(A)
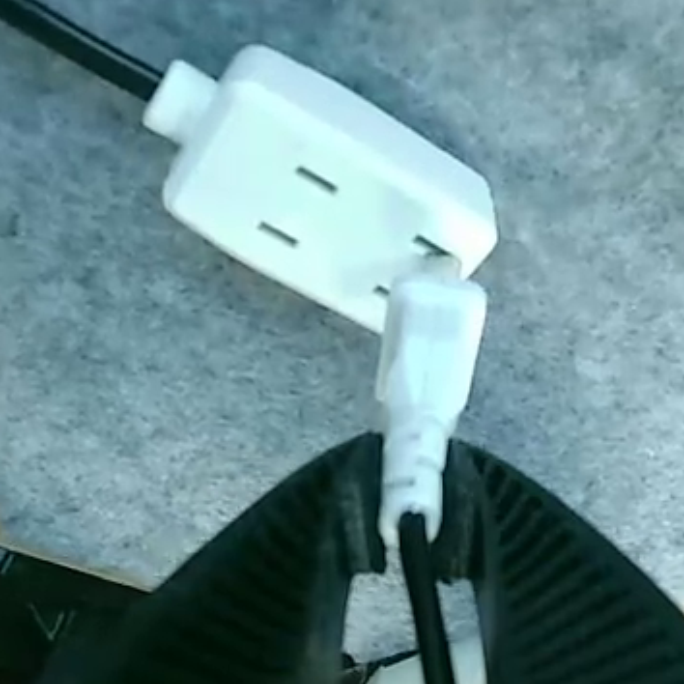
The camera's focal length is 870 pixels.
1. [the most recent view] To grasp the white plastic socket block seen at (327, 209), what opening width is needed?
35 mm
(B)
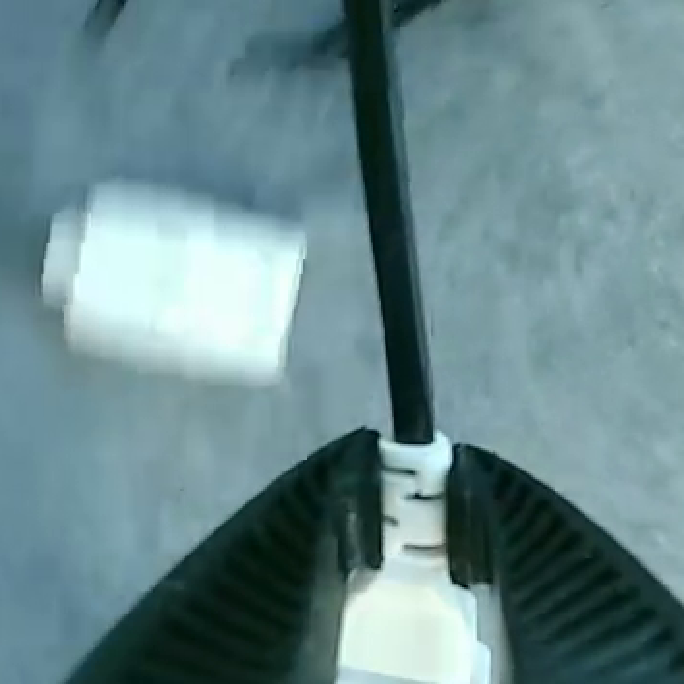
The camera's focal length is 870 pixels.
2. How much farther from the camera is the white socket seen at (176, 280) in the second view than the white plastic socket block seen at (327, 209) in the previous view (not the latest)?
81 mm
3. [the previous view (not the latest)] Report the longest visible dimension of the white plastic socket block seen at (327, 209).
52 mm
